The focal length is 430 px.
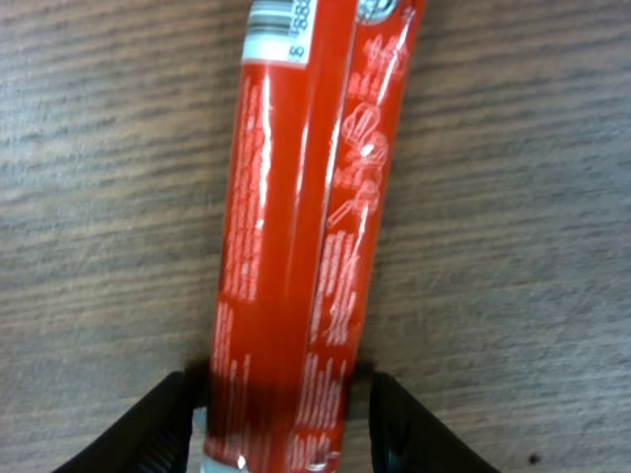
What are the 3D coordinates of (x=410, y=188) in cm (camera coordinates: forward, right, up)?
(8.8, 1.9, 1.0)

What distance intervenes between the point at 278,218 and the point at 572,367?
7.5 cm

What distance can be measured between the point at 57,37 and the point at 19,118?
0.059ft

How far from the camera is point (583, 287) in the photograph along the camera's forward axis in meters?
0.095

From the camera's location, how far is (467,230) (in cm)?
9.0

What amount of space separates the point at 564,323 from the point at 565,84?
50mm

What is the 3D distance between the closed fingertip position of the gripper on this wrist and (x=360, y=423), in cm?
2.2

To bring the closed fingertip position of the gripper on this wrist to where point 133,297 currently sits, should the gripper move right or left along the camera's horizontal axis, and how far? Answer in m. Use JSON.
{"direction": "left", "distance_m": 0.032}

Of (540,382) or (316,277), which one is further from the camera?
(540,382)

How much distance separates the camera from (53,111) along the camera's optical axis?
81 mm

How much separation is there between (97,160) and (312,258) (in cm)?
4.8

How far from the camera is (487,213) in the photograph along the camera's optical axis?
9.0 cm

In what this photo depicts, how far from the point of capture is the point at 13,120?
0.081m

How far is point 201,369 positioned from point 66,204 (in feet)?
0.154

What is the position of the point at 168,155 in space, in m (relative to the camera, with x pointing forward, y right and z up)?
(0.084, -0.030, 0.016)

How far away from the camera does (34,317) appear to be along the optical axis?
0.091 m

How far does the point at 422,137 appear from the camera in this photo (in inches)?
3.36

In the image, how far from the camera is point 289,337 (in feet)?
0.261

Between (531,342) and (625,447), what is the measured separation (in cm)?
3.6

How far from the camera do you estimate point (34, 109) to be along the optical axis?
0.080 m

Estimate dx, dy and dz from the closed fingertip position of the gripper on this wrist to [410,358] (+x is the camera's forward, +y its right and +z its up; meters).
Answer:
(0.002, 0.029, 0.008)

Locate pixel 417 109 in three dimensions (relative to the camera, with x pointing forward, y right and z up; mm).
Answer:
(84, 20, 25)
